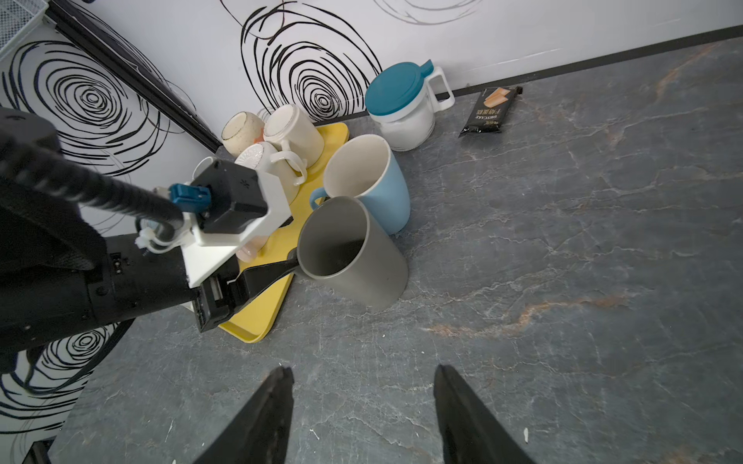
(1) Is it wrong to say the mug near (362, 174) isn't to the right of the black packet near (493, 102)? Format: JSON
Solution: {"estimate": "no"}
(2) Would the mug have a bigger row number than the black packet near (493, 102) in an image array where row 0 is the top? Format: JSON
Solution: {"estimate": "yes"}
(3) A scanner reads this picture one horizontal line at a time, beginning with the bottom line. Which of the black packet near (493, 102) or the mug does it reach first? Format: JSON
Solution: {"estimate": "the mug"}
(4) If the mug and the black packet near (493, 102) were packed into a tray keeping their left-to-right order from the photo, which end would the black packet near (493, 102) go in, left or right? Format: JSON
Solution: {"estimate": "right"}
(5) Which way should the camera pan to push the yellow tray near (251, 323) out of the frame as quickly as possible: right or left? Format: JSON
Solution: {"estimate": "right"}
